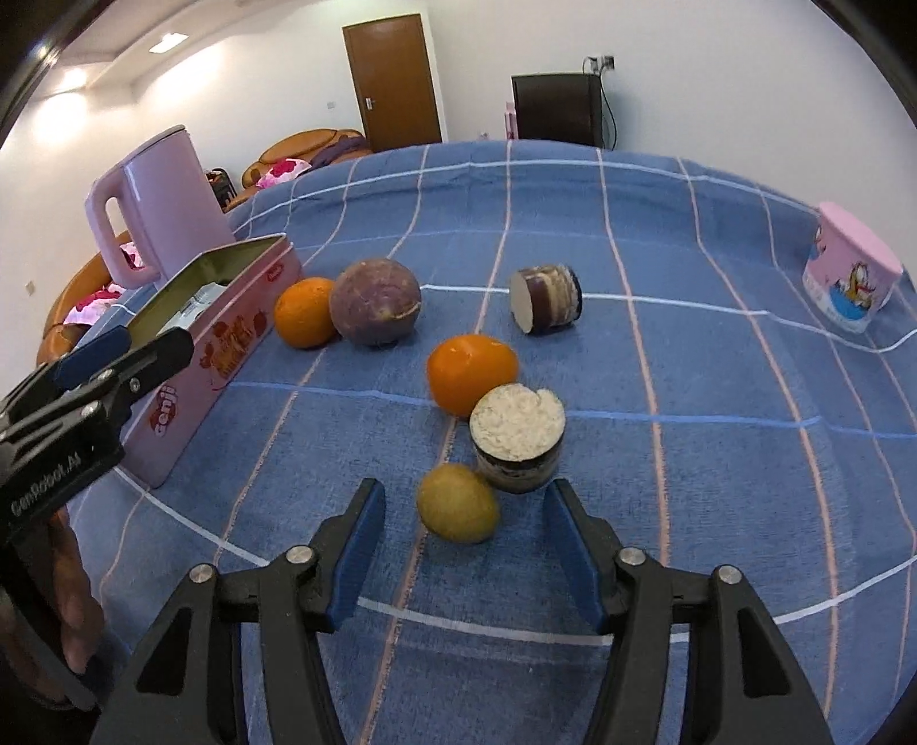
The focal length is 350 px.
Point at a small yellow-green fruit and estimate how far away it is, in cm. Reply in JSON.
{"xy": [457, 505], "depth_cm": 10.5}
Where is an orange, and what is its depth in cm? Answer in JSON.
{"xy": [466, 365], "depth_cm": 13.6}
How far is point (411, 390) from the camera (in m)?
0.165
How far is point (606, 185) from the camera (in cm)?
25.7
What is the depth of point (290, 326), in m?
0.182
